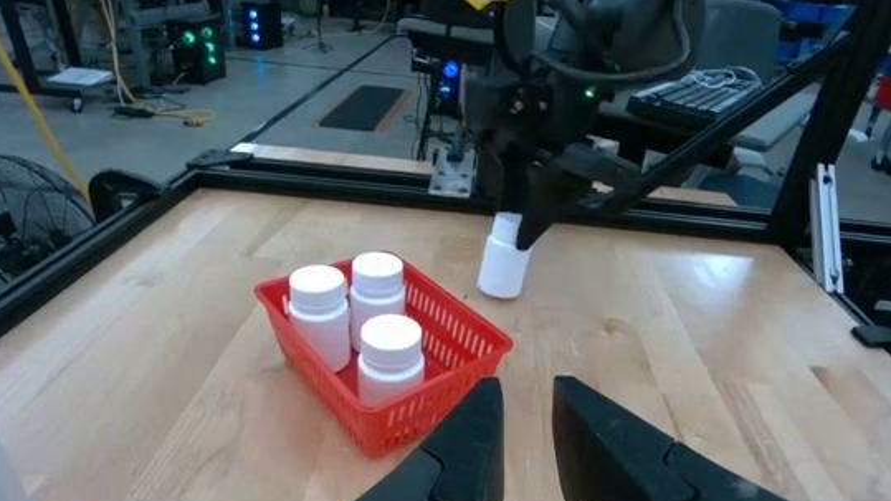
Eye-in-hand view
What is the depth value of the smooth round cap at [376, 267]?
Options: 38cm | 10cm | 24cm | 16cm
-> 38cm
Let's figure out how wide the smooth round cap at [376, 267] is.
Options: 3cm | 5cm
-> 3cm
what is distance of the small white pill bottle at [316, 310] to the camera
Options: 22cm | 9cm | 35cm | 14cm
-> 35cm
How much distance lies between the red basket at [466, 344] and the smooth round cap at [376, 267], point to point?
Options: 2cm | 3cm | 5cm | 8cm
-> 8cm
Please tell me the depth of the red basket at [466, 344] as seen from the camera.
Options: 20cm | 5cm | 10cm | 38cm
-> 38cm
